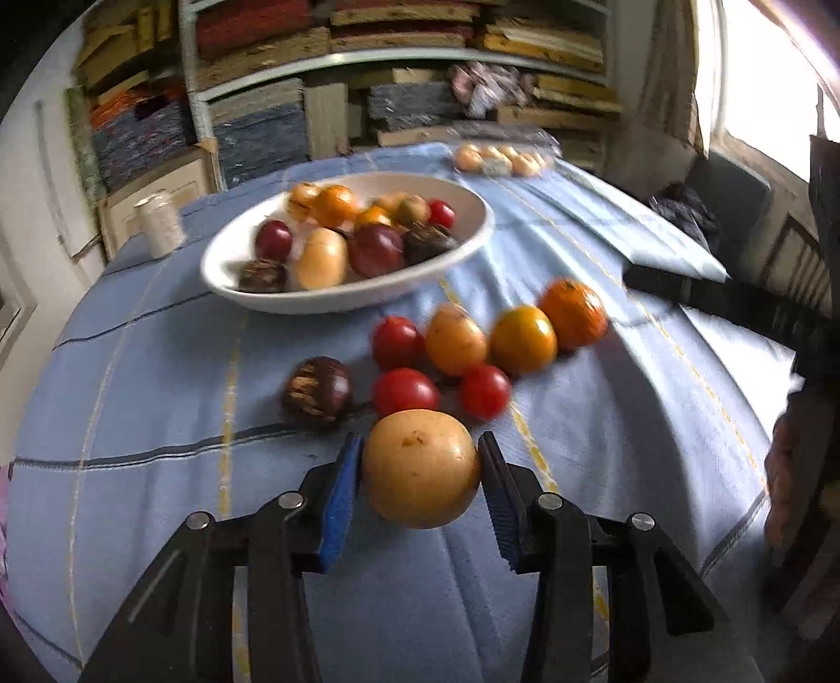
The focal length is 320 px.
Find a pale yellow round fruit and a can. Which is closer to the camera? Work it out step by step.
Pale yellow round fruit: pixel (421, 468), depth ≈ 9.7 cm
Can: pixel (161, 236), depth ≈ 30.5 cm
Compare the depths: 9.7 < 30.5
Answer: pale yellow round fruit
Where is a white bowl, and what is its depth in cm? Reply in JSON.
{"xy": [229, 250], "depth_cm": 25.2}
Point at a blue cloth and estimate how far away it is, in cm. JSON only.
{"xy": [153, 421], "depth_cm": 15.9}
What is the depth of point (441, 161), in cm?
48.3
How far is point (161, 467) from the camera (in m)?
0.137
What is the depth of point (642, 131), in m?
0.970
